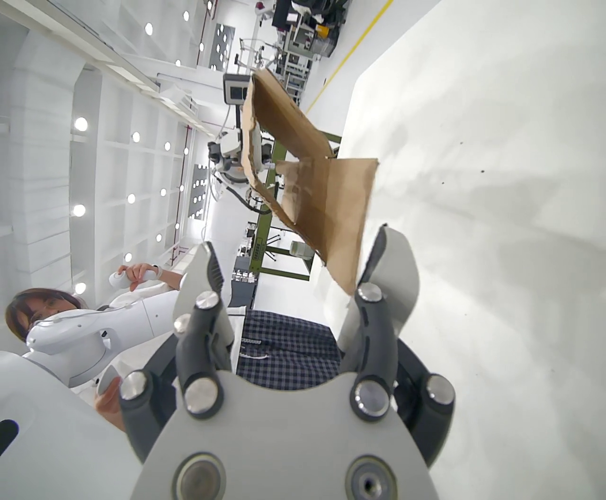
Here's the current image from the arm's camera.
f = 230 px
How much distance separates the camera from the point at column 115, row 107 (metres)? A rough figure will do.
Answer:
4.31 m.
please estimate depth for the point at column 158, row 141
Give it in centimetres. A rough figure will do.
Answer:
580 cm.
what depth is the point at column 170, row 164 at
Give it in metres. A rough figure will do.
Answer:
6.46 m.
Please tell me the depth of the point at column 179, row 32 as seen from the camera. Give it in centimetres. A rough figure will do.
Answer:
511 cm.
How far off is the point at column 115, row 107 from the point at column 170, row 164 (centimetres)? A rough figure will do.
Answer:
220 cm.
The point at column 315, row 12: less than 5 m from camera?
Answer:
Yes.
